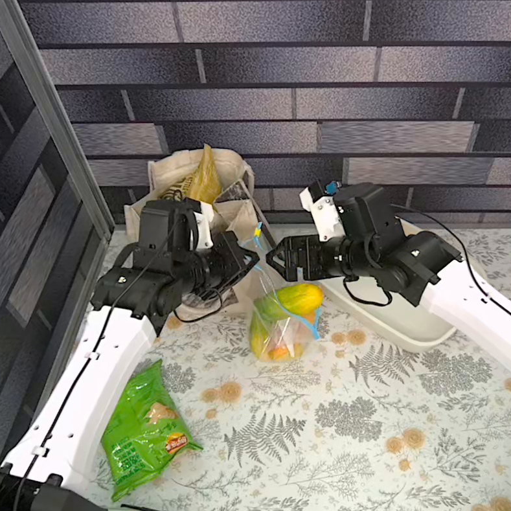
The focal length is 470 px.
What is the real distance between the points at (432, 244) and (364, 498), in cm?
50.1
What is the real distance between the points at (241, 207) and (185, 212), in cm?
28.3
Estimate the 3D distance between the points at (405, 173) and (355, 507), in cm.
74.8
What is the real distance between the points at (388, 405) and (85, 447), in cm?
61.9
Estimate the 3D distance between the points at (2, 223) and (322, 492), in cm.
75.2
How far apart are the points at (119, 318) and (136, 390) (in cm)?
44.0
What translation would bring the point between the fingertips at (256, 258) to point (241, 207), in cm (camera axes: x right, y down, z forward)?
-3.8, -9.5, 9.6
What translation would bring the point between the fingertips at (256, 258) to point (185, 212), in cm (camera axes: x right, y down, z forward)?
-6.8, -5.2, -18.2
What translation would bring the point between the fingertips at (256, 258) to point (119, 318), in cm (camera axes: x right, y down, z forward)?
-11.7, 7.1, -26.5
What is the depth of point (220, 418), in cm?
91.3
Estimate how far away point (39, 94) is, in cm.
95.2
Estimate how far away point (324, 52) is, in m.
0.93
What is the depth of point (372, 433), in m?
0.89
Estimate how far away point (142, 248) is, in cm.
57.2
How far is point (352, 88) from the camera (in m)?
0.99
